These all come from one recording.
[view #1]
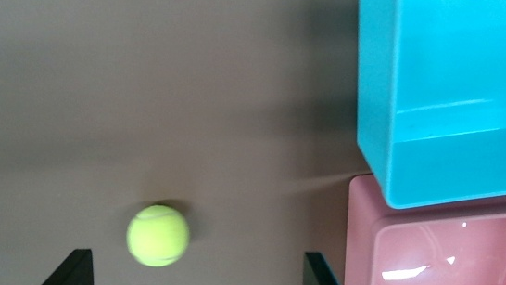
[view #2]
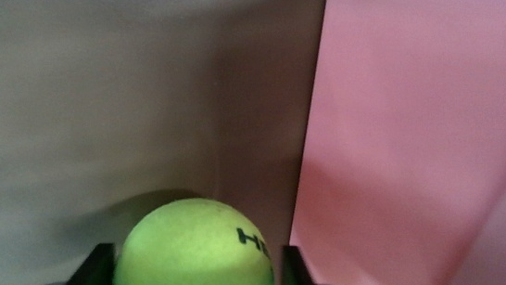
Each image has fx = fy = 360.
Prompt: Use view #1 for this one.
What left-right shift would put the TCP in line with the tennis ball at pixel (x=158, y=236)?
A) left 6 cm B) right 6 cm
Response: A) left 6 cm

